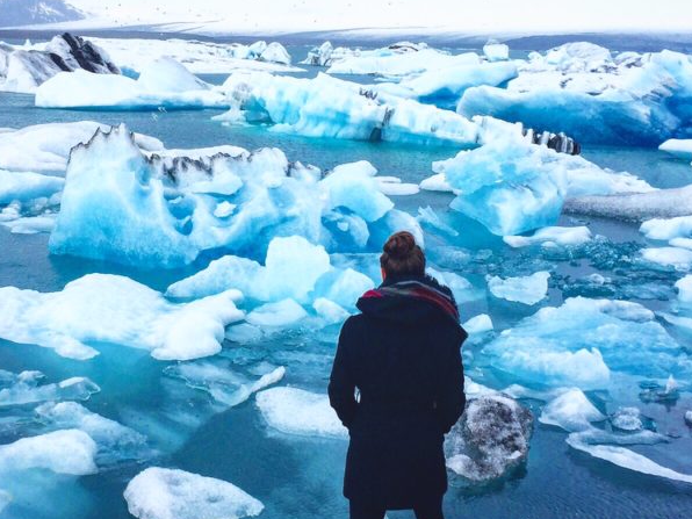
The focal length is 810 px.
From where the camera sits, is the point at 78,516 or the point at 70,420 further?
the point at 70,420

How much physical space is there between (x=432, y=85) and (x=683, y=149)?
7.18m

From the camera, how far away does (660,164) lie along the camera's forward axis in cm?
1844

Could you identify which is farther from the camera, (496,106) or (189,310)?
(496,106)

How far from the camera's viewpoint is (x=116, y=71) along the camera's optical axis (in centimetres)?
2838

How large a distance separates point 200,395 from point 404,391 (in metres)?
3.61

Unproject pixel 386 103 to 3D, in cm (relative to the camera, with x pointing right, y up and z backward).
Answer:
(94, 373, -1934)

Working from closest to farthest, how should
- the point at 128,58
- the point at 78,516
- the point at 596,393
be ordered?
1. the point at 78,516
2. the point at 596,393
3. the point at 128,58

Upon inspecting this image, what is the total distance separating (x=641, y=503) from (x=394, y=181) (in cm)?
989

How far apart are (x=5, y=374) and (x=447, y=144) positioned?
1446 cm

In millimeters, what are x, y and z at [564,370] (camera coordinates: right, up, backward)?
(1624, -830, -6239)

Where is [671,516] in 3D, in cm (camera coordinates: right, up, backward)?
(174, -137, -456)

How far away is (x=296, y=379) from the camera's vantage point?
233 inches

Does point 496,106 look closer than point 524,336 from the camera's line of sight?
No

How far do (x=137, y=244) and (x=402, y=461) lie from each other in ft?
22.3

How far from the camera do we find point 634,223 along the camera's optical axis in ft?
40.3

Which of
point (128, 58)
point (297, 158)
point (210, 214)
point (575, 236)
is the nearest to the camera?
point (210, 214)

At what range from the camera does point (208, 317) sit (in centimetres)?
661

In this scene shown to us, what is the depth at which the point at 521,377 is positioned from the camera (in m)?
6.21

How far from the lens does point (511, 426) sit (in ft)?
16.4

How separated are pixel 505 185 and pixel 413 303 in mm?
9690

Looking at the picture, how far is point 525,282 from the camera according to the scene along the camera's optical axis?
851cm

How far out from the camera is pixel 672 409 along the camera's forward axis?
5.91m
